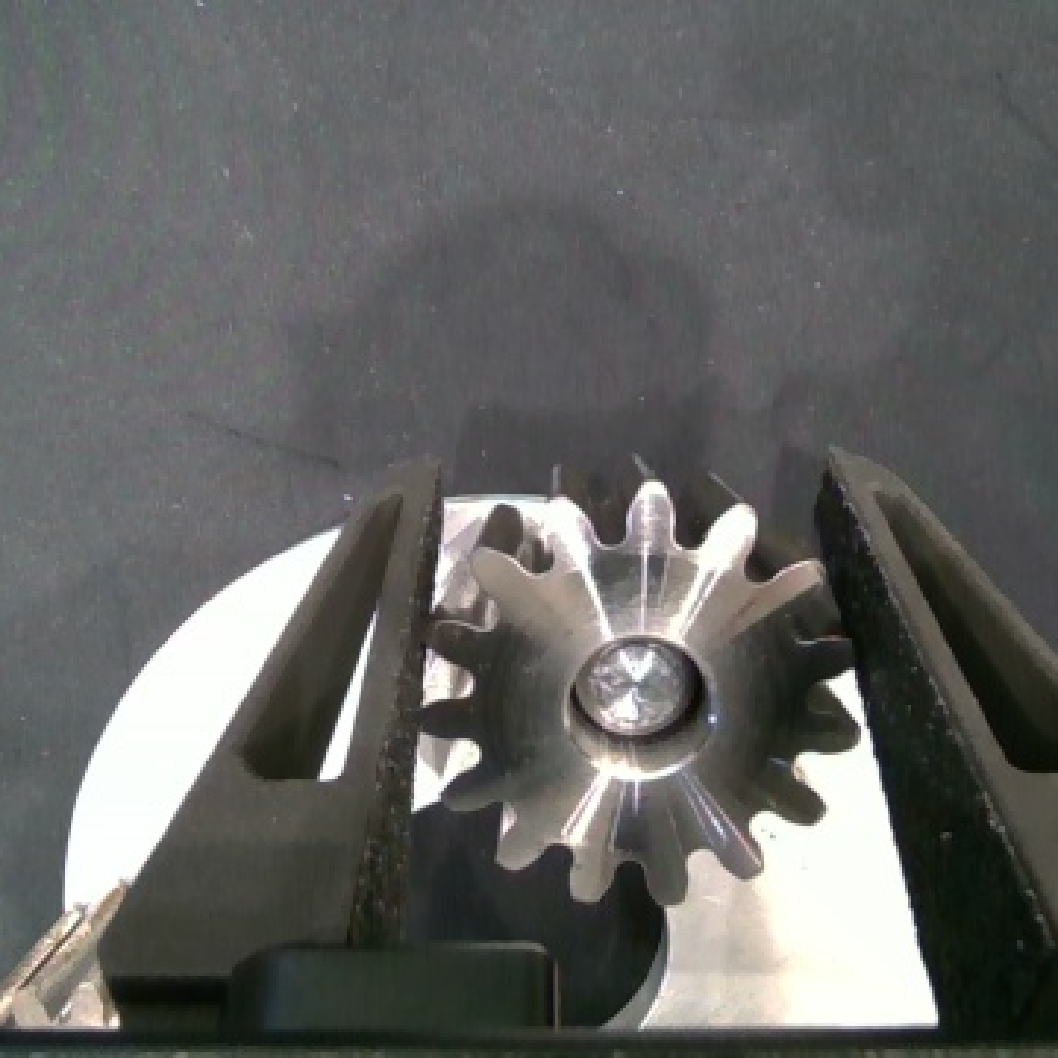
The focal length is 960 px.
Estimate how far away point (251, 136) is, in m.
0.135
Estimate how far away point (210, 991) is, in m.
0.062
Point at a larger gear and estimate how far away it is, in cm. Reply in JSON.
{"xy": [636, 700], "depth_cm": 10.8}
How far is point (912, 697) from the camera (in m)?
0.089
